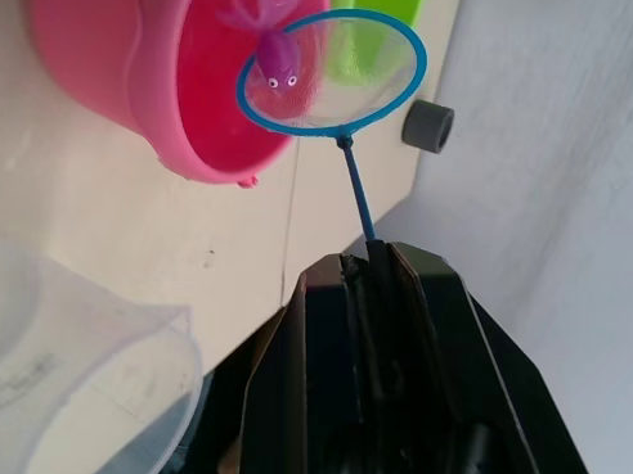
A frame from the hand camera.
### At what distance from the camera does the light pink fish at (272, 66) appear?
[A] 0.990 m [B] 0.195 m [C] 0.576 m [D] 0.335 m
B

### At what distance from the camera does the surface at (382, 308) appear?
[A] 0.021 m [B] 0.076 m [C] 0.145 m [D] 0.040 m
B

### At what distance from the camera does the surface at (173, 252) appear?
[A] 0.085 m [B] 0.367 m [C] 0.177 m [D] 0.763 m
B

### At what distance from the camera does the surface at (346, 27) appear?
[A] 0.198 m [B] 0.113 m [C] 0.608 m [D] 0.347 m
A

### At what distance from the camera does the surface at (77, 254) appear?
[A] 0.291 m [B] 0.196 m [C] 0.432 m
A

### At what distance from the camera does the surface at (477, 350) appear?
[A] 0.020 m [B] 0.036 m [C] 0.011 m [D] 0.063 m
D

